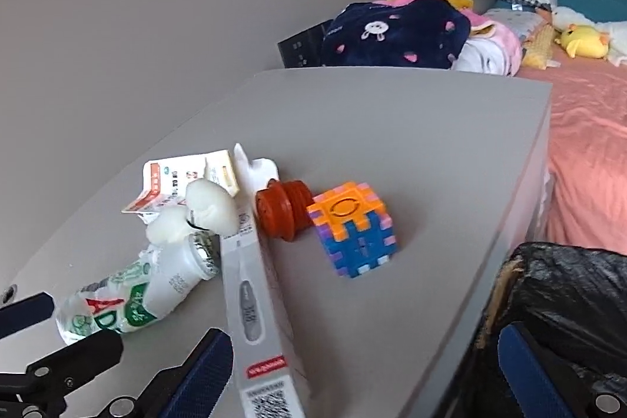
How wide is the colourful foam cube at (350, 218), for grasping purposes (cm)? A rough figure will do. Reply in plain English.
The real width of the colourful foam cube at (350, 218) is roughly 4 cm.
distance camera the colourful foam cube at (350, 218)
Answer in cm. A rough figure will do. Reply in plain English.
Looking through the camera, the colourful foam cube at (350, 218) is about 20 cm away.
